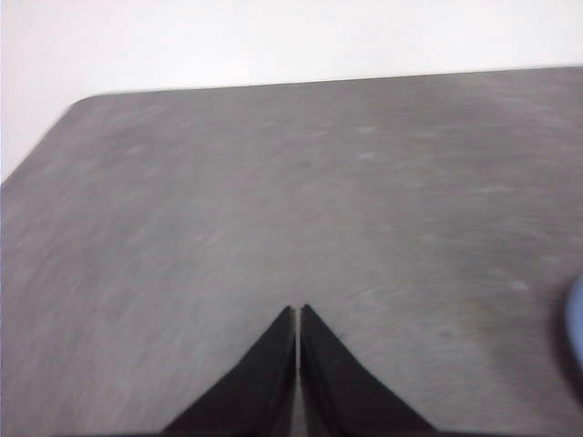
| deeper object, the point at <209, 371> vs the point at <193, 116> | The point at <193, 116>. |
| deeper object, the point at <463, 45> vs the point at <46, 374> | The point at <463, 45>. |
| deeper object, the point at <471, 406> vs the point at <6, 323> | The point at <6, 323>. |
| the point at <333, 307> z-depth | 31.7 cm. |
